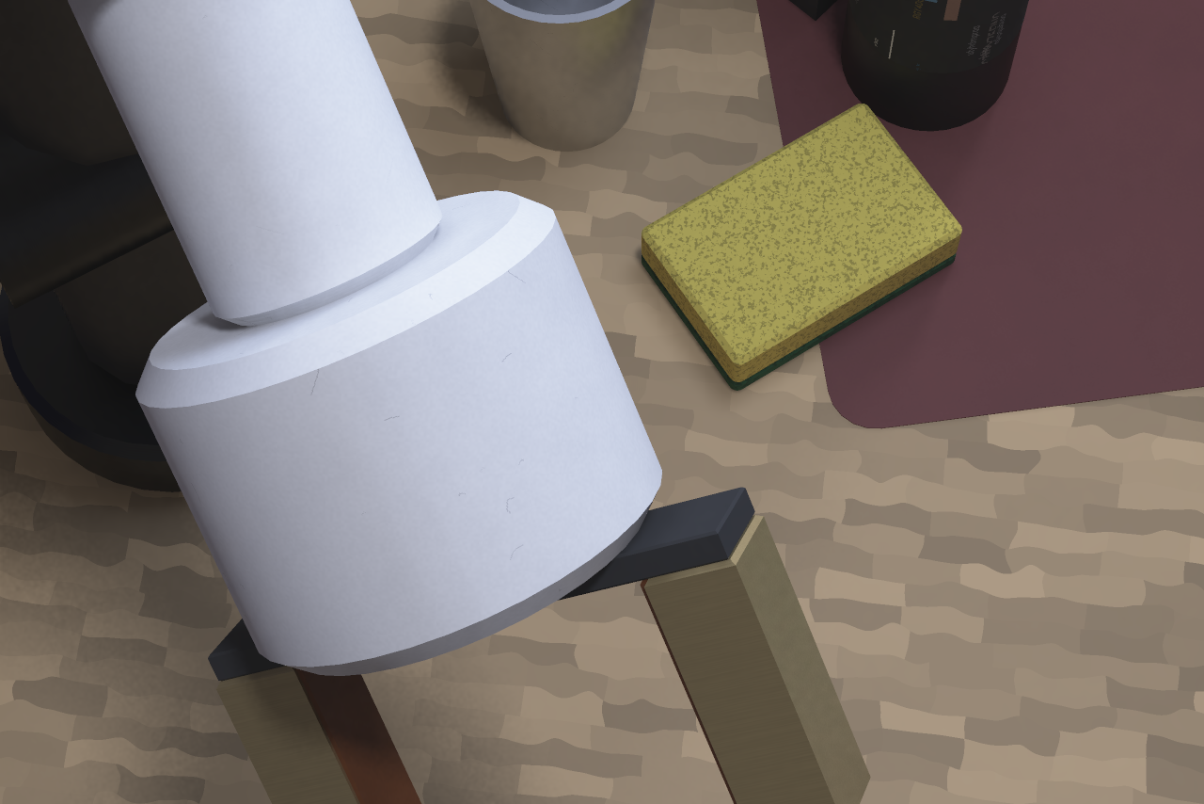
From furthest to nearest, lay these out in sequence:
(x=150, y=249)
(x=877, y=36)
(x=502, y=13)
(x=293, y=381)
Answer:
(x=877, y=36) > (x=502, y=13) > (x=150, y=249) > (x=293, y=381)

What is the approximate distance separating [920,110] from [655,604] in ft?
1.518

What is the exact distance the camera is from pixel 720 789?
2.730ft

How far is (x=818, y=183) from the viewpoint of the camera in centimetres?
88.8

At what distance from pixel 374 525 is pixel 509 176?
475 millimetres

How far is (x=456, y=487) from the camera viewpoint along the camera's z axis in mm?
454

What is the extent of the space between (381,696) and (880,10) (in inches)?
10.86

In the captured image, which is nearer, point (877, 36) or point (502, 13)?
point (502, 13)

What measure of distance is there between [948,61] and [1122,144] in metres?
0.081

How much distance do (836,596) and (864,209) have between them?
131 mm

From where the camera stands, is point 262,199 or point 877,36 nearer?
point 262,199

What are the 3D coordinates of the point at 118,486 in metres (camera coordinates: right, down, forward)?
(-0.160, 0.028, 0.875)

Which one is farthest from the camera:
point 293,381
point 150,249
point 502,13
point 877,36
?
point 877,36

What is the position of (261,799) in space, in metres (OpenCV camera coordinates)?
(-0.107, 0.125, 0.832)

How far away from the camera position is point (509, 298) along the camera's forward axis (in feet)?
1.499

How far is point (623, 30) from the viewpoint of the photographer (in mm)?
844

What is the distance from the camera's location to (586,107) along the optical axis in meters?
0.888

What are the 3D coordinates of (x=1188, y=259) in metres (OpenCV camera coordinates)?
(0.200, -0.049, 0.902)

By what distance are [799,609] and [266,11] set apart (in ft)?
0.482

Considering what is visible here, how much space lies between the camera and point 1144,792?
0.830 metres

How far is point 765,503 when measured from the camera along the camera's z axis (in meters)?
0.870

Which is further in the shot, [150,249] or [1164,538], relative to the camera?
[1164,538]

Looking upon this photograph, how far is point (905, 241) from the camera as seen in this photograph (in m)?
0.879
